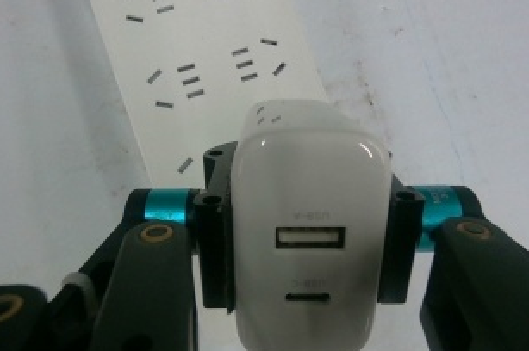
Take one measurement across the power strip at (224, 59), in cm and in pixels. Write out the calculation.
Real size ≈ 8.5 cm
Edge pixels: (122, 94), (302, 34)
Size in the image = sqrt((302 - 122)^2 + (94 - 34)^2) = 190 px
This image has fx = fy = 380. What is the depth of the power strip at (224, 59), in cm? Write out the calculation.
Distance from the camera = focal length * real size / size in the image = 380 * 8.5 / 190 = 17.0 cm
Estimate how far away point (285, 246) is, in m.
0.084
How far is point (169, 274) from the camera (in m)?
0.064
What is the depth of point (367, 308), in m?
0.090
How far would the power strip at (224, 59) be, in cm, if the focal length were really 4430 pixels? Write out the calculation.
Distance from the camera = focal length * real size / size in the image = 4430 * 8.5 / 190 = 198.2 cm
